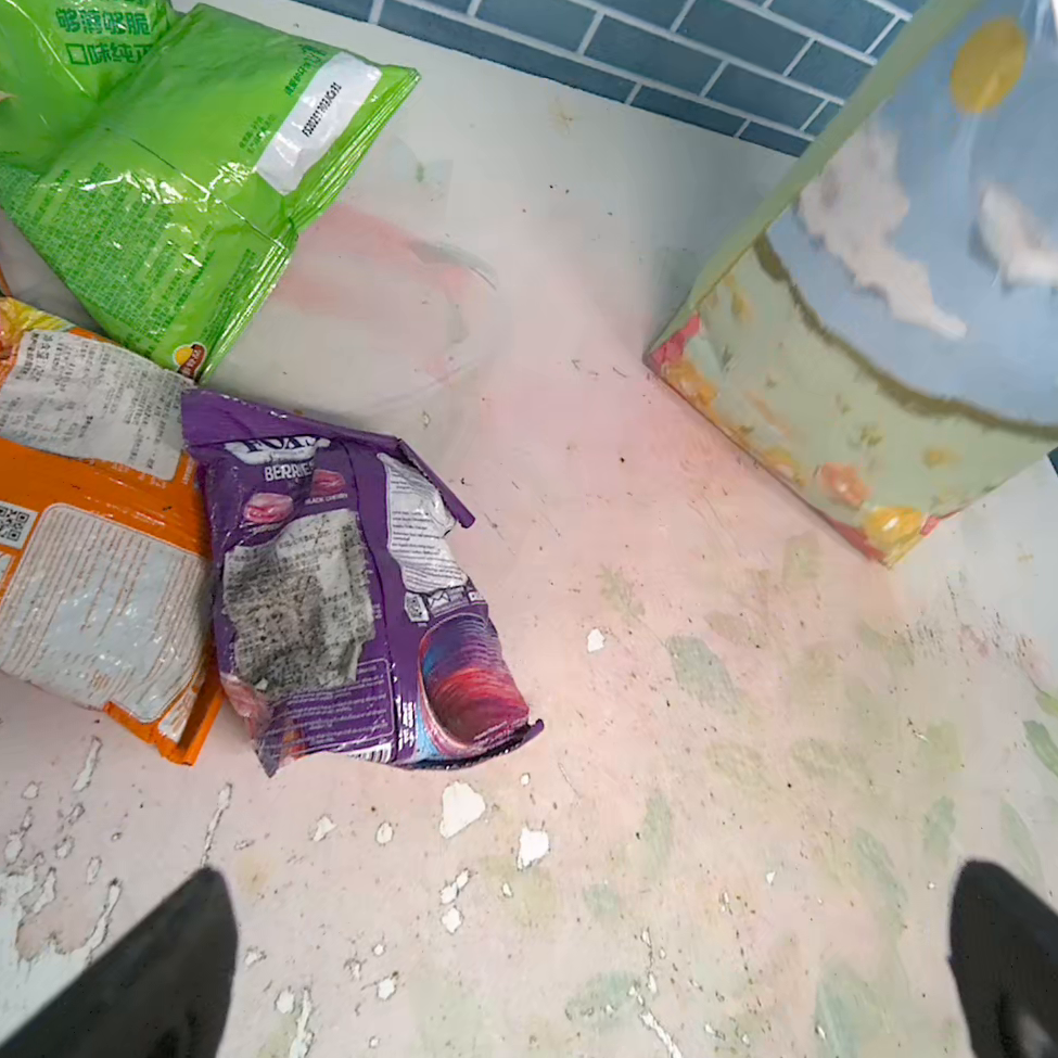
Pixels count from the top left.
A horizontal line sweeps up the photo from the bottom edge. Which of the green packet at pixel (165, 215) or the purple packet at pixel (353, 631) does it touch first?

the purple packet

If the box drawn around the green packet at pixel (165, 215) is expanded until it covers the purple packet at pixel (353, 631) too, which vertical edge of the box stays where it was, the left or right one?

left

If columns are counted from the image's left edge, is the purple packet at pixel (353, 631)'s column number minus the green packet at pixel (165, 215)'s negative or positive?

positive

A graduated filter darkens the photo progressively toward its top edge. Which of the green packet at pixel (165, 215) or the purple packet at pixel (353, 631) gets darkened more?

the green packet

